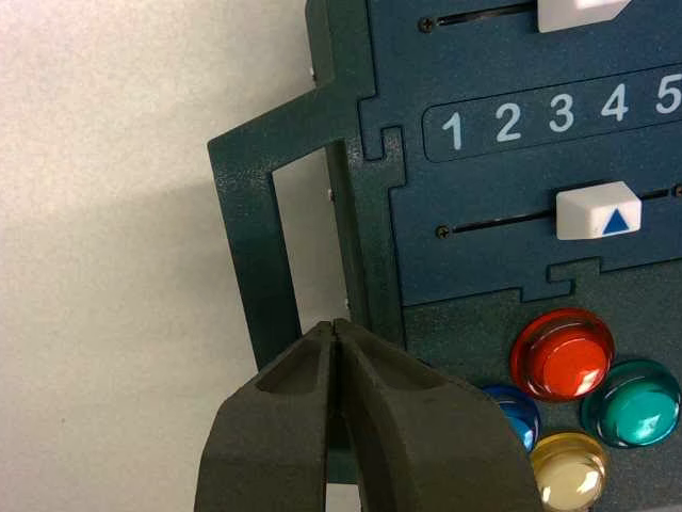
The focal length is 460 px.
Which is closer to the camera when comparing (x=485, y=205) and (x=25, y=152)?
(x=485, y=205)

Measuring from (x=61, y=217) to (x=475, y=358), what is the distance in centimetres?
19.1

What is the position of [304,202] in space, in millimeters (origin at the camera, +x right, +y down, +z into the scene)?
(-17, -25, 214)

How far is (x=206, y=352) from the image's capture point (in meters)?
0.236

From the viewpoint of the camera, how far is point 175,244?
0.218 metres

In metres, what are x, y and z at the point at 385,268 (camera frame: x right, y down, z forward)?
(0.013, 0.004, 0.137)

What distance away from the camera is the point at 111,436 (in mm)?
245

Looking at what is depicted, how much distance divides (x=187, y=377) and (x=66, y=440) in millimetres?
80

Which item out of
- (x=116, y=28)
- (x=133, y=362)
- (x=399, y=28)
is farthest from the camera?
(x=133, y=362)

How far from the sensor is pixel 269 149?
12.2cm

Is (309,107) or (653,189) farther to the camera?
(653,189)

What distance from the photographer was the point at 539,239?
143 millimetres

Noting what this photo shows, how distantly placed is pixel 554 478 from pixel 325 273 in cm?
12.3

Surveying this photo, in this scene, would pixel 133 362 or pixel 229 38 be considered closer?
pixel 229 38

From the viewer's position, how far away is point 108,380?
0.769 ft

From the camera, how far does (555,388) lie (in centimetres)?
14.8

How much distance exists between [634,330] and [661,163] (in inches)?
2.11

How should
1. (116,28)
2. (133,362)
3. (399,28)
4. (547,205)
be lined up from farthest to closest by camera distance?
(133,362), (116,28), (547,205), (399,28)

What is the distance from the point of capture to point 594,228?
0.428ft

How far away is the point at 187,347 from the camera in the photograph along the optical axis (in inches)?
9.21

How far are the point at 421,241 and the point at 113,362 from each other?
0.182m

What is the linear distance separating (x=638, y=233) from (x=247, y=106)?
156 millimetres

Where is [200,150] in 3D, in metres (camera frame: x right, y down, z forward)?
(-0.065, -0.048, 0.207)
